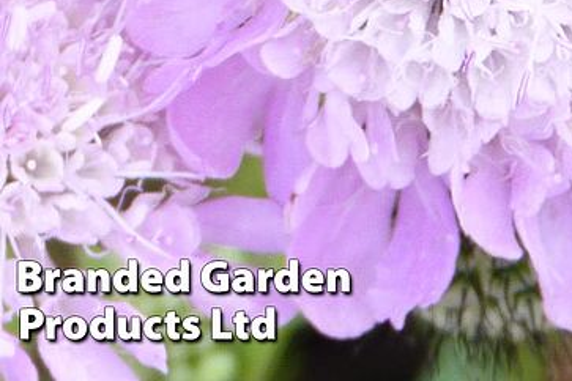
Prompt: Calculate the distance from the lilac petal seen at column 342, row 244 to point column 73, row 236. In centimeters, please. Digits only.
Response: 1.7

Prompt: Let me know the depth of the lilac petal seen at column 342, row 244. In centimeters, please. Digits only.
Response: 16.5

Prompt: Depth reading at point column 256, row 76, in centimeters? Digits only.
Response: 16.5

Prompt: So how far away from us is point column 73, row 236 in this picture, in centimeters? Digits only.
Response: 16.5

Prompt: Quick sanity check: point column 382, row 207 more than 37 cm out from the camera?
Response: No.

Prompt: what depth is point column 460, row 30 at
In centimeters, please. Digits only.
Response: 15.9

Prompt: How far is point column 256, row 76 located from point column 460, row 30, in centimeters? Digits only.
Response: 1.4

